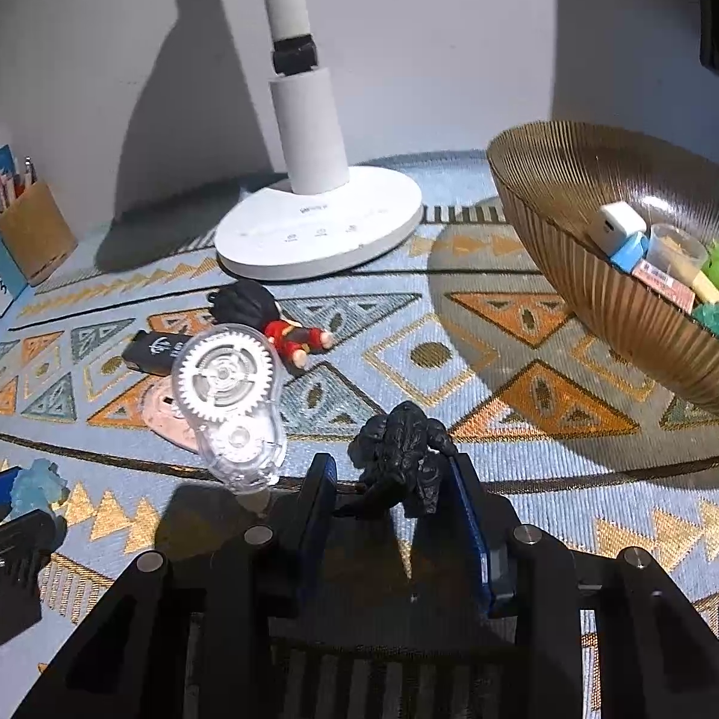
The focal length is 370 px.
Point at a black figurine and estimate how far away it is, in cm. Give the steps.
Position in the image: (401, 448)
Edges: (390, 507), (413, 403)
Apparent span = √((413 - 390)² + (507 - 403)²) = 107 px
Real span ≈ 3.6 cm
Depth = focal length · real span / apparent span = 370 · 3.6 / 107 = 12.4 cm
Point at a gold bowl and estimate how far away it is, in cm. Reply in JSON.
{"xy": [555, 171], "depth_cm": 21.1}
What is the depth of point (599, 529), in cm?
10.9
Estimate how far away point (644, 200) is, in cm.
22.1
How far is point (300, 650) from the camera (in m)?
0.09
